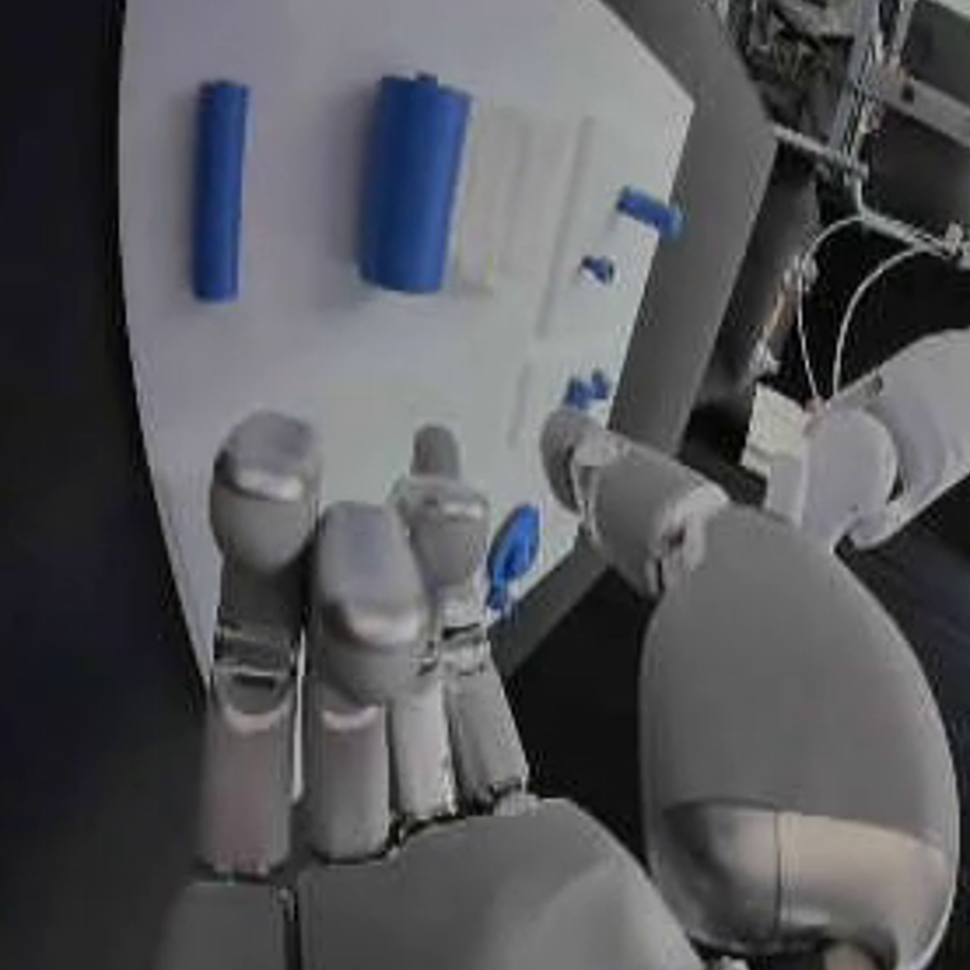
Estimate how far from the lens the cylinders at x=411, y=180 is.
Around 12.8 centimeters
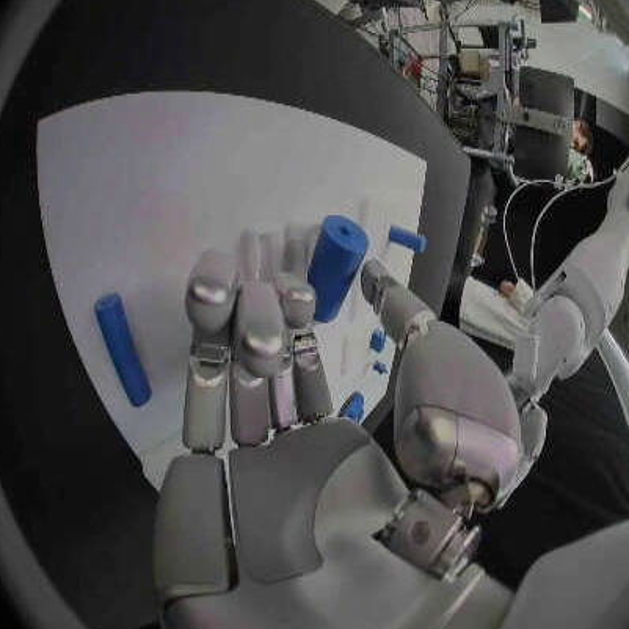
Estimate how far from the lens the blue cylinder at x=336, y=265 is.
Around 13.2 centimeters
